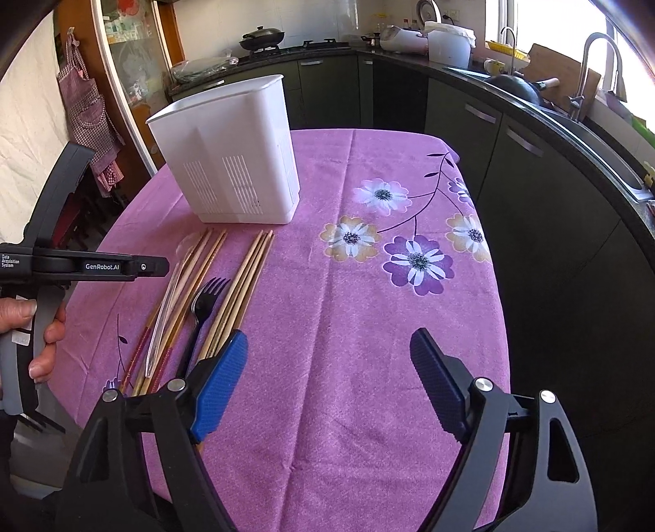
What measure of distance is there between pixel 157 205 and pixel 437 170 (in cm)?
46.1

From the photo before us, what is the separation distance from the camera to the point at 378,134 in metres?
0.42

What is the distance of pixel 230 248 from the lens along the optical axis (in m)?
0.27

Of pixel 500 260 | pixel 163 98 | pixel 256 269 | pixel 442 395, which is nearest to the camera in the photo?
pixel 442 395

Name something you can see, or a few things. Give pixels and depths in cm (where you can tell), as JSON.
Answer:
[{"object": "tap", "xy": [582, 79]}, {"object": "wok", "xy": [262, 39]}, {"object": "chopsticks", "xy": [242, 286], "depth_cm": 23.7}]

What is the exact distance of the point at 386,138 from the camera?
40.5 centimetres

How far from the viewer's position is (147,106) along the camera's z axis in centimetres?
95.0

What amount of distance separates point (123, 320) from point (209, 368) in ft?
0.81

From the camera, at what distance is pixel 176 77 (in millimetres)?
1133

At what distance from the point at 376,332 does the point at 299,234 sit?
0.14 m

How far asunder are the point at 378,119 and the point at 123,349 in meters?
1.62

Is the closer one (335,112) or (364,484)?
(364,484)

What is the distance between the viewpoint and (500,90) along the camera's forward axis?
0.46 meters

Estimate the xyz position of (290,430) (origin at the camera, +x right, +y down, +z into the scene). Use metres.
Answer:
(-0.026, 0.119, 0.159)

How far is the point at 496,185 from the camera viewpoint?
576 mm

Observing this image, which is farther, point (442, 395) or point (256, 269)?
point (256, 269)

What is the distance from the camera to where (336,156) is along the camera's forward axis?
37.1 centimetres

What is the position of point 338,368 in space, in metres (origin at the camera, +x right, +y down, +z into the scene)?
(0.010, 0.076, 0.186)
